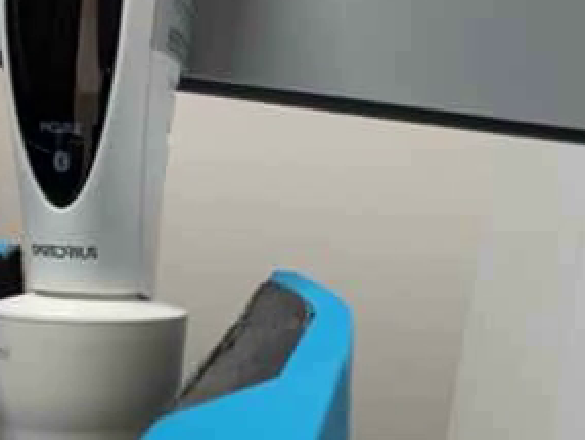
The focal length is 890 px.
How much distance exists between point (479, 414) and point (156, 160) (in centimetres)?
33.6

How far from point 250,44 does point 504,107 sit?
0.057 metres

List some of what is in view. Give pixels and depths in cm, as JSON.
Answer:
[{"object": "stand", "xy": [457, 9], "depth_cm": 18.7}, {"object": "pipette", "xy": [86, 29], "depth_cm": 16.9}]

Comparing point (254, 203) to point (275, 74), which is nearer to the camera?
point (275, 74)

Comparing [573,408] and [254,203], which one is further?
[254,203]

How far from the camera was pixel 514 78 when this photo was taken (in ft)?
0.607

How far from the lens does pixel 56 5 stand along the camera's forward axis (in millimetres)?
170

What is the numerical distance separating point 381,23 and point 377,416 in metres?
0.637

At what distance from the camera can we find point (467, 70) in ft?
0.614

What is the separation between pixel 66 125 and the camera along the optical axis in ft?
0.555

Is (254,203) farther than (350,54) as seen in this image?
Yes

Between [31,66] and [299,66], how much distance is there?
0.179ft

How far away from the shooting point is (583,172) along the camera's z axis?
1.177 ft

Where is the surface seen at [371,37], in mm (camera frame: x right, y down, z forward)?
(17, -39, 191)

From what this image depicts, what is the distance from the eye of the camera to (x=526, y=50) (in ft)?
0.605

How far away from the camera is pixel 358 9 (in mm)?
191

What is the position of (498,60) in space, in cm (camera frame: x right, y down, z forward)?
(4.4, -3.4, 18.6)

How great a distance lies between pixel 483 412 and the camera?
46.4 centimetres
